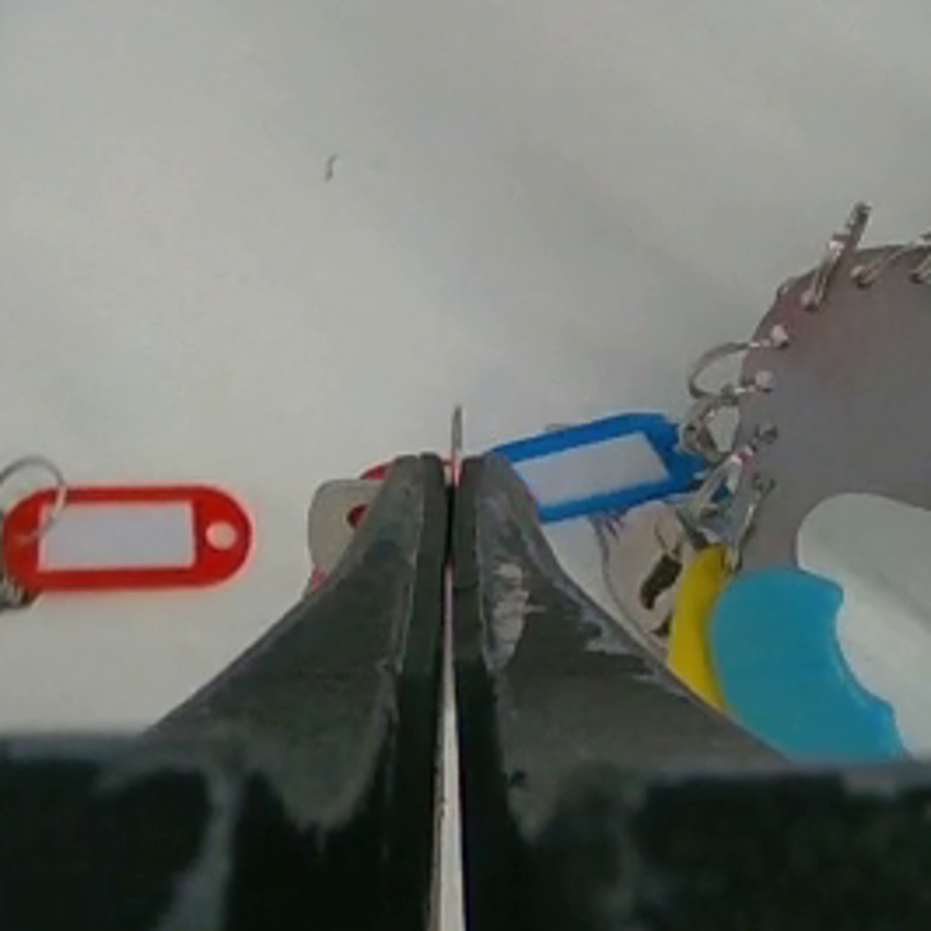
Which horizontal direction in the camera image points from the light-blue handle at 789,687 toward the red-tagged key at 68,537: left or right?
Left
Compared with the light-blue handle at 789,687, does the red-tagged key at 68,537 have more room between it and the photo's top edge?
No
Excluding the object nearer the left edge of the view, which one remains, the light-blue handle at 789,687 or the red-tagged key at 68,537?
The light-blue handle
